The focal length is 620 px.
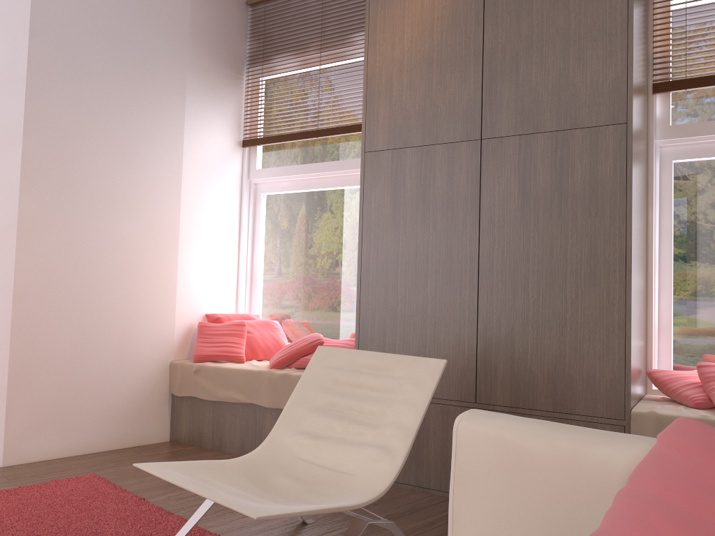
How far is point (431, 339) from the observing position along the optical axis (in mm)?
3192

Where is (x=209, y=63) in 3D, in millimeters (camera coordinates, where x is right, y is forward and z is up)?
(-1059, 4420, 1458)

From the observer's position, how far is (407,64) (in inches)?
132

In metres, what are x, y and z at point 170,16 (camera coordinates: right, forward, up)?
(-1.26, 4.15, 1.69)

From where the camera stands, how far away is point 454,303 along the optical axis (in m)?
3.14

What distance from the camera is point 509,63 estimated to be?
307 cm

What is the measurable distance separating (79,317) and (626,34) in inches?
130

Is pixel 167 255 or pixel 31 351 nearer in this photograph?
pixel 31 351

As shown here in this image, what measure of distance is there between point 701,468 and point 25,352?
3530 millimetres

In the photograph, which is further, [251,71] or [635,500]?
[251,71]

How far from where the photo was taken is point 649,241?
3246 millimetres

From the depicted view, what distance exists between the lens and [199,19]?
434 cm

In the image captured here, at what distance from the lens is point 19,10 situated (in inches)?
138

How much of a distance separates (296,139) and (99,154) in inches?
52.2

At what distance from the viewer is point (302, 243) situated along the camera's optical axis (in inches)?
179

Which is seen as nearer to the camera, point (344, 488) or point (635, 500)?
point (635, 500)

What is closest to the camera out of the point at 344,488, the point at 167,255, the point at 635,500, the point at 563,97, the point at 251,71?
the point at 635,500

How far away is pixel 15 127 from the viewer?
3480 mm

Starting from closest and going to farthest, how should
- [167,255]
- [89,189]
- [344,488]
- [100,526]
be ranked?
[344,488] → [100,526] → [89,189] → [167,255]

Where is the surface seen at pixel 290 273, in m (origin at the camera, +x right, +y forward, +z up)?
(-0.49, 4.58, -0.04)

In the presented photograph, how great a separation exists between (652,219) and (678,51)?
0.91 meters

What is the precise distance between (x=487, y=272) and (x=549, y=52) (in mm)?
1096

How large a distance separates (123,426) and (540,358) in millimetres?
2582
